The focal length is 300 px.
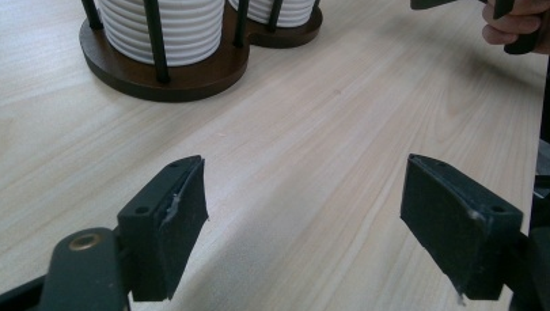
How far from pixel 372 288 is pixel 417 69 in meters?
0.215

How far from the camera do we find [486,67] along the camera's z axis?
31.2 cm

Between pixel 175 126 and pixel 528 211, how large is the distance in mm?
232

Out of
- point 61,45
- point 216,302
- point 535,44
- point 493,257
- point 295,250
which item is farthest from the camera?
point 535,44

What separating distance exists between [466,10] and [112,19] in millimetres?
456

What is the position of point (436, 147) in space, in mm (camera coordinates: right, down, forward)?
(116, -6, 211)

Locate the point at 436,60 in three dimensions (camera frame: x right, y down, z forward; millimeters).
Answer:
(163, -96, 295)

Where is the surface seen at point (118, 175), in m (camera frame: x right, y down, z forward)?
(-0.076, 0.010, 0.143)

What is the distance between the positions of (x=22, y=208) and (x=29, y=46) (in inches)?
4.53

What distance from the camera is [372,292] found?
136 mm

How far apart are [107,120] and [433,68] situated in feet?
0.924

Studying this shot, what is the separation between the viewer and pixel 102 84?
175 millimetres

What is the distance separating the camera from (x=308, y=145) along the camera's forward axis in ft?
0.600

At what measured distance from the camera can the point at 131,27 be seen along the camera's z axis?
0.532 ft

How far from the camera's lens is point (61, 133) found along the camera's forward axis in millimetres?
149

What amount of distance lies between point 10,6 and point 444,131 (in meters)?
0.322

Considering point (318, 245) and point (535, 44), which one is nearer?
point (318, 245)

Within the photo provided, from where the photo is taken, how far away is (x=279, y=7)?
21.8 cm

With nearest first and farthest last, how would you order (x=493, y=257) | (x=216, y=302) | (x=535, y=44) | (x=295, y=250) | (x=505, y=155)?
1. (x=493, y=257)
2. (x=216, y=302)
3. (x=295, y=250)
4. (x=505, y=155)
5. (x=535, y=44)

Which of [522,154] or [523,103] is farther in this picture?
[523,103]

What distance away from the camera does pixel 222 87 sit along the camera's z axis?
0.190m

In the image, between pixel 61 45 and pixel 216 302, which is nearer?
pixel 216 302

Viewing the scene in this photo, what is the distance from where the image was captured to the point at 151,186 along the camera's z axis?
7.7cm
